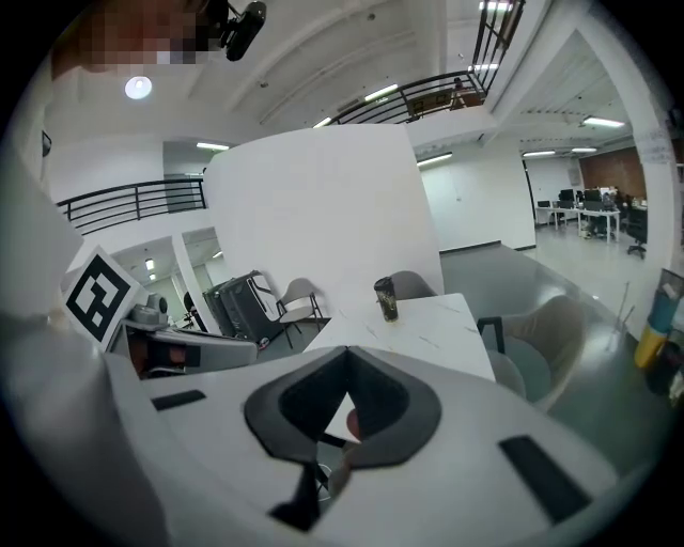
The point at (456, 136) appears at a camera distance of 1.97 m.
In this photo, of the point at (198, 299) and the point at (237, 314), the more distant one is the point at (198, 299).
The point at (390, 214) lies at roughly 1.47 m from the camera.
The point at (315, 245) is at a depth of 1.96 m.
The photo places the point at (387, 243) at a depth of 1.57 m.
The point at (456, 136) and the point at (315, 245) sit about 3.06 m from each other.
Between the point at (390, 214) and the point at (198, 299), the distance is 3.91 m.
